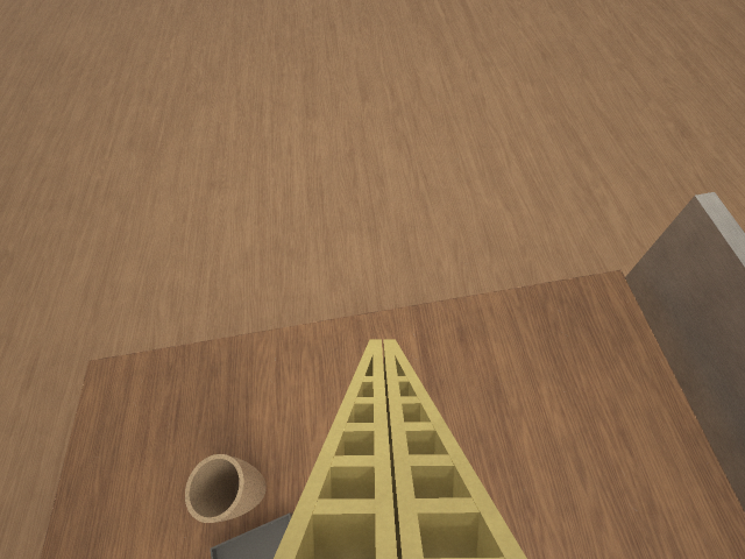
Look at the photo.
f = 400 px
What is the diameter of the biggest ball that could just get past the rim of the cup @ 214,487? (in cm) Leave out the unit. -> 5.0
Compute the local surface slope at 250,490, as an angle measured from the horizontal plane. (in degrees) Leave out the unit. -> 87
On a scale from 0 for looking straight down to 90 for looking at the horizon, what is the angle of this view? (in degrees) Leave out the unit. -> 30
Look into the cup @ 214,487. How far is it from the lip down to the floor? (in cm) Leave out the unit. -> 8.0
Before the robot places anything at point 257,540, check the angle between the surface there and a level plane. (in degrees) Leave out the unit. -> 0
